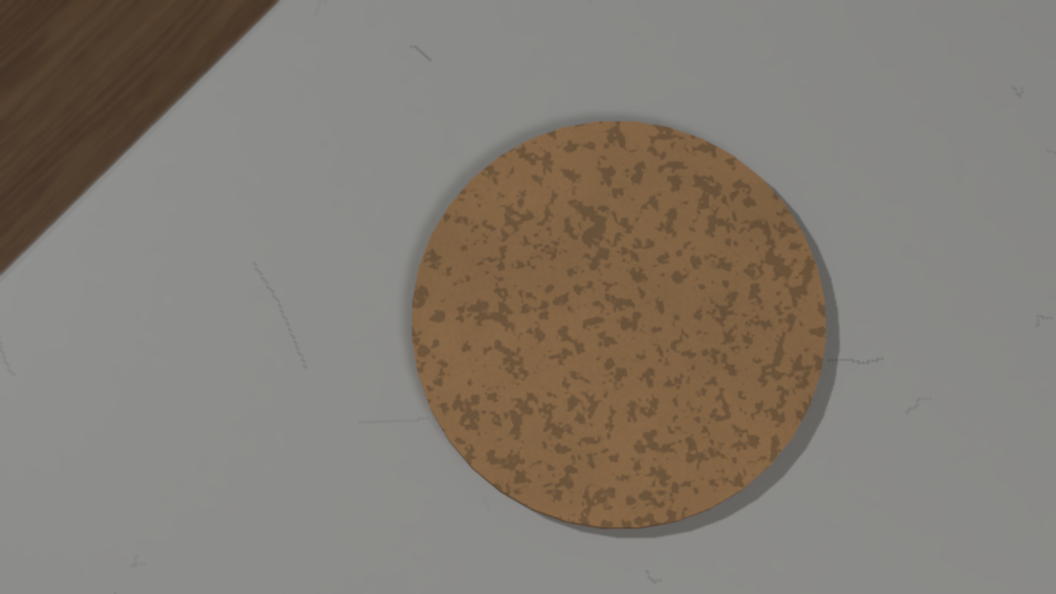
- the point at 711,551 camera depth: 0.45 m
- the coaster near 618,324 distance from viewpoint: 0.46 m
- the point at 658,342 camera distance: 0.46 m
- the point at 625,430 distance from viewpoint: 0.45 m
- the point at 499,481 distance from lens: 0.45 m
